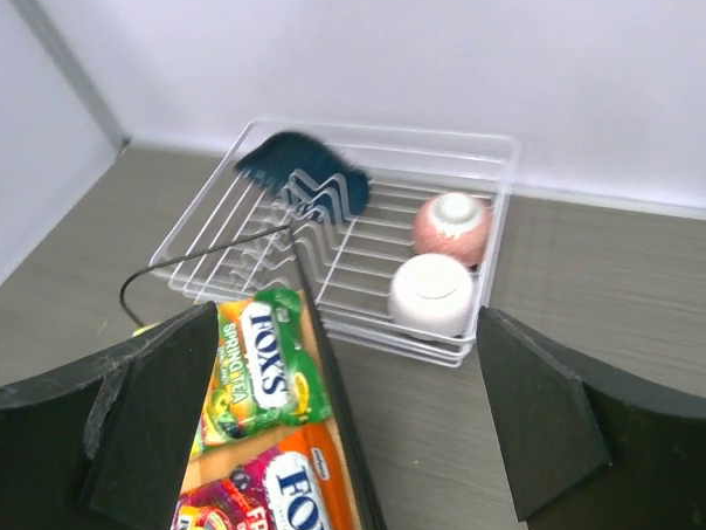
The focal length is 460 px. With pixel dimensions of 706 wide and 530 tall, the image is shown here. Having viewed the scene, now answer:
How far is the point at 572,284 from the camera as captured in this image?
0.570 metres

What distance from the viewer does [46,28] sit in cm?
77.9

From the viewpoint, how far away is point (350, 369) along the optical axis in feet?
1.813

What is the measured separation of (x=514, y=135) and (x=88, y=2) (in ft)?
2.308

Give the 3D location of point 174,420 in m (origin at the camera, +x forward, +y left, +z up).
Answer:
(0.114, 0.045, -0.039)

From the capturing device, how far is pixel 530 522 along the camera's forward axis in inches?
4.10

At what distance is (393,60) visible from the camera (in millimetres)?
616

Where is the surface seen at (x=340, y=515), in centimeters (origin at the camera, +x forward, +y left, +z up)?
(29.0, 0.8, -15.9)

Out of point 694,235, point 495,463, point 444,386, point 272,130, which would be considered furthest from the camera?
point 272,130

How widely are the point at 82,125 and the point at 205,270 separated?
470mm

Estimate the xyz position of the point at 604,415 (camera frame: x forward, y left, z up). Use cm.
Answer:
(7.3, -4.0, -2.4)

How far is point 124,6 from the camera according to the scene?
2.318 ft

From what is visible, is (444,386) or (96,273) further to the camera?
(96,273)

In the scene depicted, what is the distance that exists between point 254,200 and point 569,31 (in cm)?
50.7

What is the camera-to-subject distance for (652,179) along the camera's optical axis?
0.613m

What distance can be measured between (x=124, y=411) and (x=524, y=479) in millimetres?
90

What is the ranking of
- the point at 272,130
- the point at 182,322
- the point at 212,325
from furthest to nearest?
the point at 272,130
the point at 212,325
the point at 182,322

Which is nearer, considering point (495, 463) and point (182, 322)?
point (182, 322)

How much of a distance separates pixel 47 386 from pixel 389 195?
2.133ft

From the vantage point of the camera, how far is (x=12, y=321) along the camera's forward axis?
2.285 feet

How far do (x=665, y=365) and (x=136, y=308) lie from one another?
684 mm

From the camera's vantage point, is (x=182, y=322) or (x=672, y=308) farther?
(x=672, y=308)

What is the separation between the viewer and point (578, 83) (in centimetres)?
55.1
